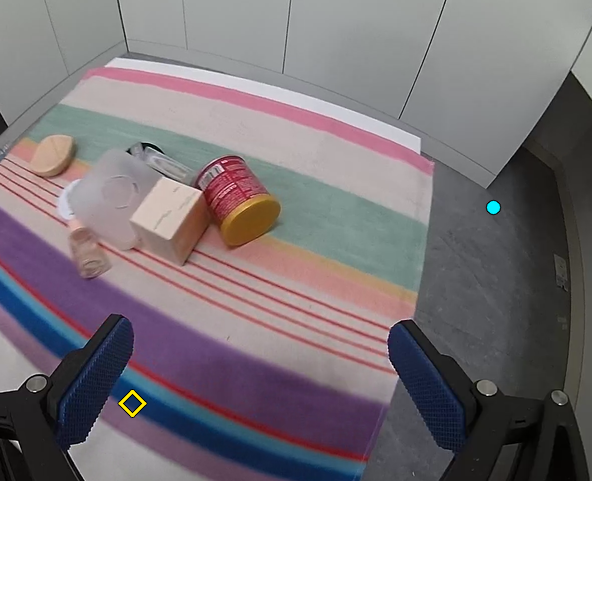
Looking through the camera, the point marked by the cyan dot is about 41.5 inches away.
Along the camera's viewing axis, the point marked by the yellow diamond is 8.0 inches out.
